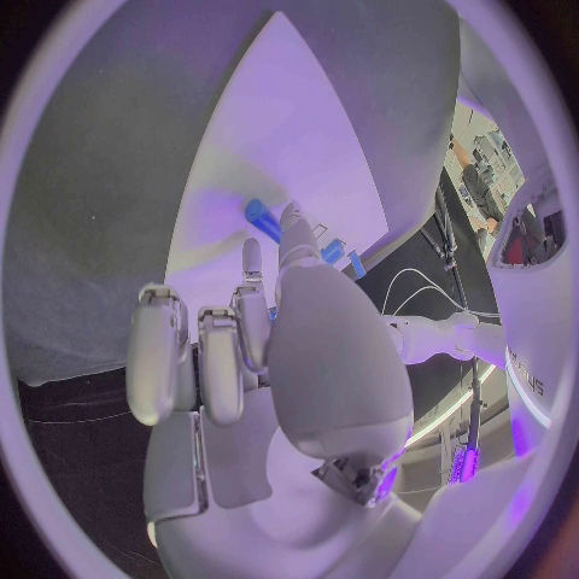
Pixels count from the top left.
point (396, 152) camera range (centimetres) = 12.5
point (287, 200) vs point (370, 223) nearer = point (287, 200)
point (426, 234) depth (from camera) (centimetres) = 54.2
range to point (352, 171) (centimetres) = 12.6
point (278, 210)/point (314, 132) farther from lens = point (278, 210)
